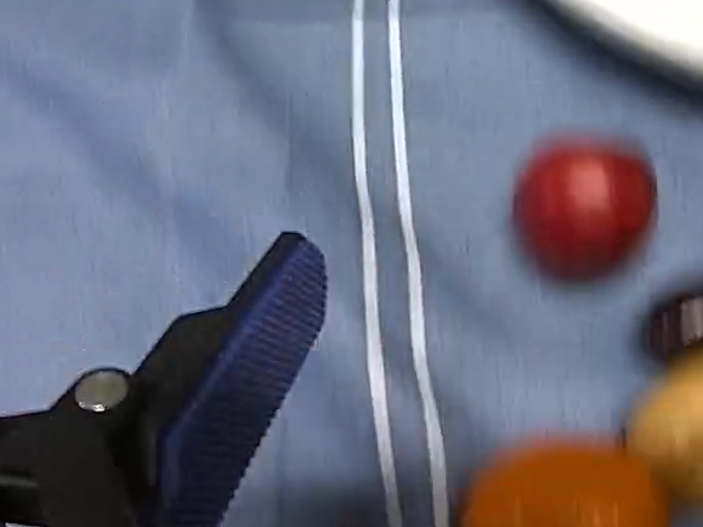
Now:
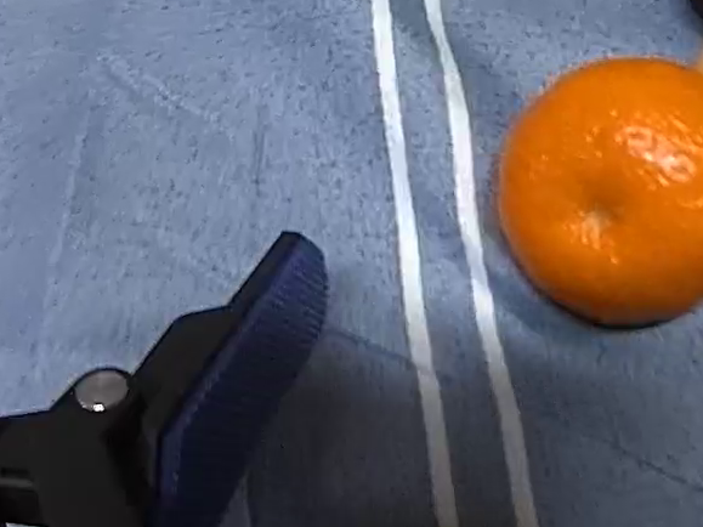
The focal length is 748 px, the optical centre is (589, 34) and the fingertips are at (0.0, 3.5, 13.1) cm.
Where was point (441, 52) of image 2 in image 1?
[424, 391]
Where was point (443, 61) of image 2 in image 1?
[425, 399]
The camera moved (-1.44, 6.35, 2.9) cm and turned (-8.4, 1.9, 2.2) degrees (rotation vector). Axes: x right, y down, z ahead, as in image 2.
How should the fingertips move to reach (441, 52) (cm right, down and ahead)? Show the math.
Match in image 1: (424, 391)
Lens distortion: too large to triangulate
Estimated depth ≈ 15.2 cm
Right of the camera = (x - centre x) × depth / focal length = (441 - 589) × 15.2 / 748 = -3.0 cm
Down from the camera = (y - centre y) × depth / focal length = (52 - 34) × 15.2 / 748 = 0.4 cm
From the fingertips = (right, down, depth) - fingertips = (-3.0, 0.4, 15.2) - (0.0, 3.5, 13.1) = (-3.0, -3.1, 2.1) cm
Between the fingers? no
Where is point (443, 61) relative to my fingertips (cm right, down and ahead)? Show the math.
Match in image 1: (425, 399)
Lens distortion: too large to triangulate
Estimated depth ≈ 15.1 cm
Right of the camera = (x - centre x) × depth / focal length = (443 - 589) × 15.1 / 748 = -2.9 cm
Down from the camera = (y - centre y) × depth / focal length = (61 - 34) × 15.1 / 748 = 0.5 cm
From the fingertips = (right, down, depth) - fingertips = (-2.9, 0.5, 15.1) - (0.0, 3.5, 13.1) = (-2.9, -3.0, 2.0) cm
Between the fingers? no
